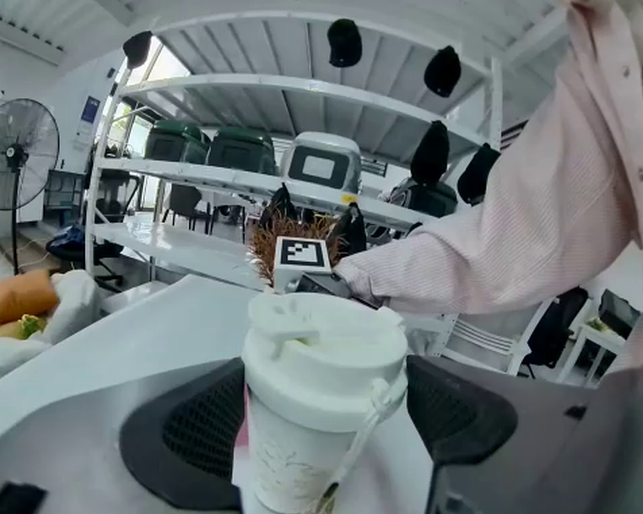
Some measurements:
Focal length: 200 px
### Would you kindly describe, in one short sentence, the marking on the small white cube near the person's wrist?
The cube has a black and white square marker on it, made up of a blocky pattern.

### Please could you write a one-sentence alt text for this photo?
A gripper's dark jaws surround a white lidded cup on a white table, with a sleeved arm and metal shelves behind.

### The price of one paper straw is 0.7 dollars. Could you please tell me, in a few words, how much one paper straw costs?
0.7 dollars

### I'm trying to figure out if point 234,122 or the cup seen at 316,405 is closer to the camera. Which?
Comparing point 234,122 and the cup seen at 316,405, the smaller distance from the camera belongs to the cup seen at 316,405.

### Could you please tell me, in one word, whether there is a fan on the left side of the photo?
Yes

